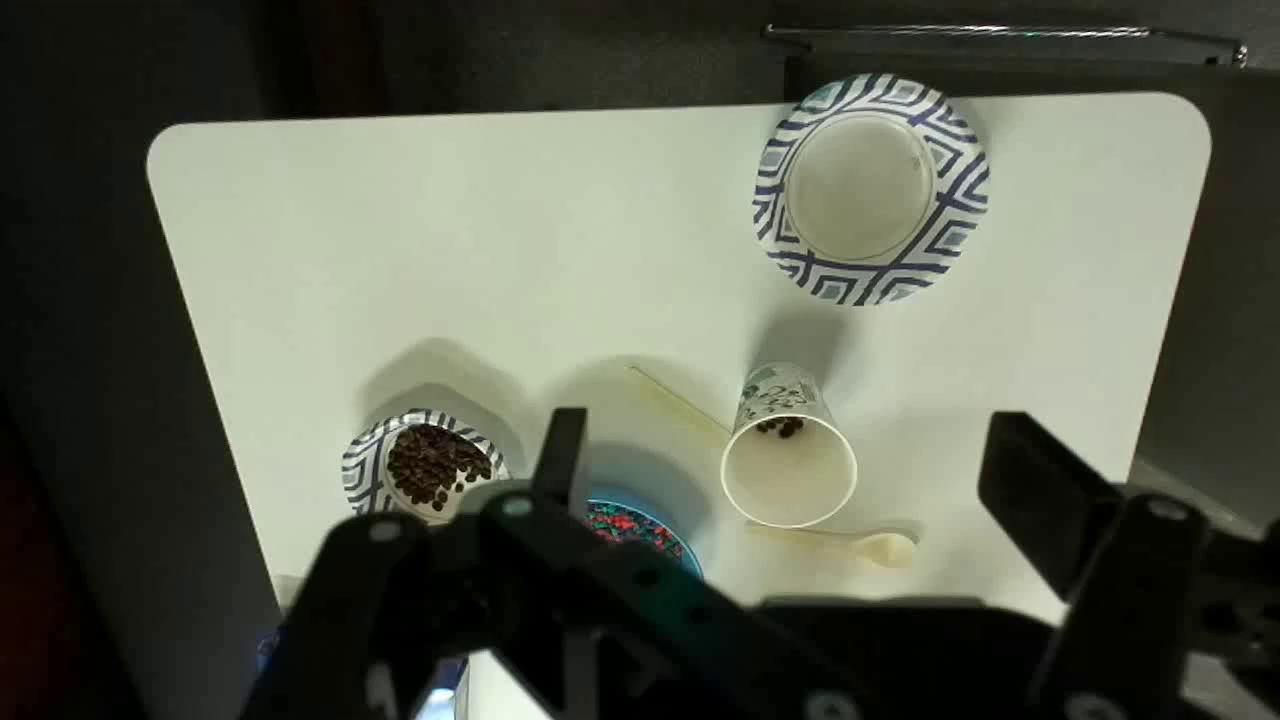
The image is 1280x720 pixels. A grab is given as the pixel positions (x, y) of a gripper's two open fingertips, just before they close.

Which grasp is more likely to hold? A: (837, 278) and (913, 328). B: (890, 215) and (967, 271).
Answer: B

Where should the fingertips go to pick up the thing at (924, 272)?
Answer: [[858, 312], [859, 239]]

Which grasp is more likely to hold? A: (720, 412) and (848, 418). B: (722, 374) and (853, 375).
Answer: A

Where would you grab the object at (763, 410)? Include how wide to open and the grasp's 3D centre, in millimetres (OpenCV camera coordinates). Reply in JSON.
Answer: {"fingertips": [[721, 424], [842, 397]], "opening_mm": 82, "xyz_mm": [91, 32, 493]}

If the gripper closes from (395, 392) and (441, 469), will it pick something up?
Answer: Yes

